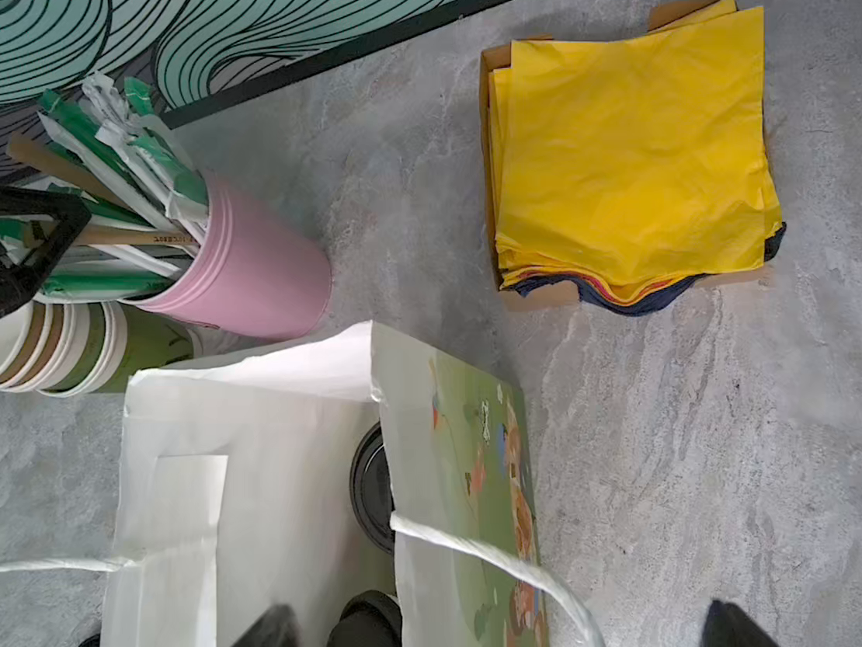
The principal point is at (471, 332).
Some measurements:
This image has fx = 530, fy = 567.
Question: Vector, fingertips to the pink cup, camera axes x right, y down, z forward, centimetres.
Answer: -18.9, -9.0, 32.1

